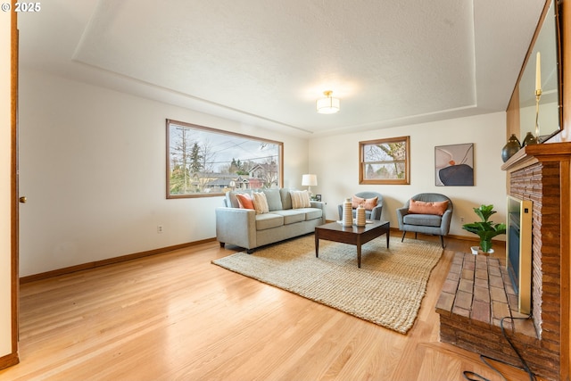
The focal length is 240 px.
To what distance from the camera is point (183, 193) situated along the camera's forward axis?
390cm

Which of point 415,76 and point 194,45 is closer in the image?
point 194,45

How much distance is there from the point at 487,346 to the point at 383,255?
74.0 inches

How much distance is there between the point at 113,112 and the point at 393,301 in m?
3.83

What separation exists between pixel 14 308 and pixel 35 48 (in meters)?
2.20

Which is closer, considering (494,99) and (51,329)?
(51,329)

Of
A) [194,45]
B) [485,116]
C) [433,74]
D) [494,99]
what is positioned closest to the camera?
[194,45]

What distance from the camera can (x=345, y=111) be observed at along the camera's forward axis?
13.4ft

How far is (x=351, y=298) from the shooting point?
82.8 inches

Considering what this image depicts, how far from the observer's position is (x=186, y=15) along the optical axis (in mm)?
1781

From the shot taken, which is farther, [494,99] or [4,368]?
[494,99]

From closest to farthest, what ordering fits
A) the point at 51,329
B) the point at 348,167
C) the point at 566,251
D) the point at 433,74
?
the point at 566,251, the point at 51,329, the point at 433,74, the point at 348,167

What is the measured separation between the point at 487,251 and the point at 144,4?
13.9 feet

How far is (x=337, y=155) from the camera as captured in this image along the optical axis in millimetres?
5852

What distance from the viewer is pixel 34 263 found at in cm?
255

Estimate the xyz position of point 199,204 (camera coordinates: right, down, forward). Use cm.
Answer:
(-145, 24, 406)

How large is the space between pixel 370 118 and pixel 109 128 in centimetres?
410

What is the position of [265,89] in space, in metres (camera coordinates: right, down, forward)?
(-0.26, -1.32, 3.16)

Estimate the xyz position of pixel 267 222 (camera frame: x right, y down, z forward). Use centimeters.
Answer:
(-27, 48, 362)

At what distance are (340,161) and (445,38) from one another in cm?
381

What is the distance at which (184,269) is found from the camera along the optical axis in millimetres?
2893

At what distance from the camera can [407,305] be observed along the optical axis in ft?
6.48

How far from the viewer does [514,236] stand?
186cm
